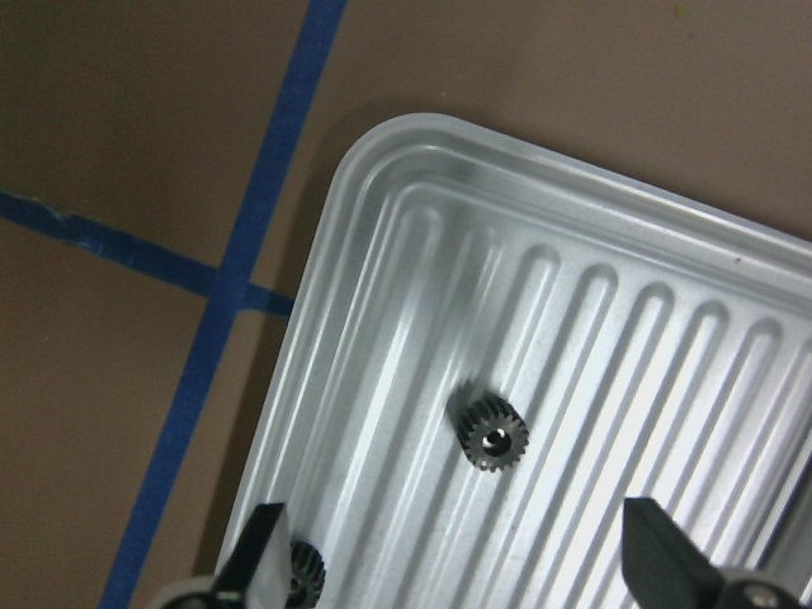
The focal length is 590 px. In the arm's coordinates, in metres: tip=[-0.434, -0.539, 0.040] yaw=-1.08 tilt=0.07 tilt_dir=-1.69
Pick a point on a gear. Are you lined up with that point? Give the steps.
Gear: pixel (491, 432)
Going straight down, the gripper lands at: (436, 454)
Offset right in the picture ≈ 0.017 m
Offset up in the picture ≈ 0.011 m
Picture right, in the arm's axes = (cos(yaw), sin(yaw)) = (cos(-1.08), sin(-1.08)) = (0.471, -0.882)
Picture up, in the arm's axes = (-sin(yaw), cos(yaw)) = (0.882, 0.471)
Move = offset right × picture right + offset up × picture up = 0.017 × (0.471, -0.882) + 0.011 × (0.882, 0.471) = (0.018, -0.010) m
Target = tip + move = (-0.434, -0.539) + (0.018, -0.010) = (-0.416, -0.549) m
Distance to move = √(0.018² + (-0.010)²) = 0.021 m
Lined up (within 0.02 m)? 0.021 ≥ 0.02, so no
